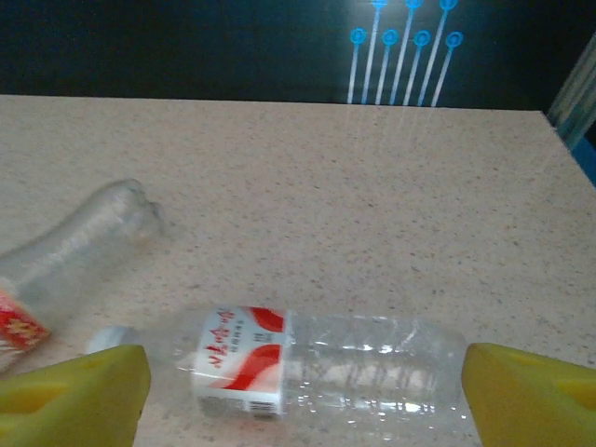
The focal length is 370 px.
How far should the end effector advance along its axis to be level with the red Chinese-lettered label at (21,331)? approx. 4.3 inches
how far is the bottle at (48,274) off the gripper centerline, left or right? 6.8 inches to the left
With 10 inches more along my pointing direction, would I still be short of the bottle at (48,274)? no
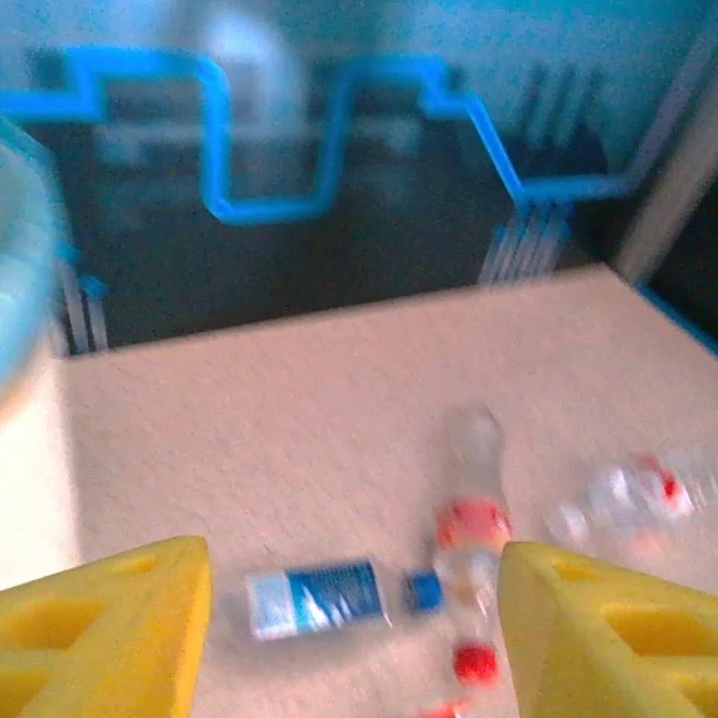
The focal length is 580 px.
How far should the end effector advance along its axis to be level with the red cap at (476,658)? approx. 7.7 inches
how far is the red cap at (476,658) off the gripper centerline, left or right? 3.4 inches to the right
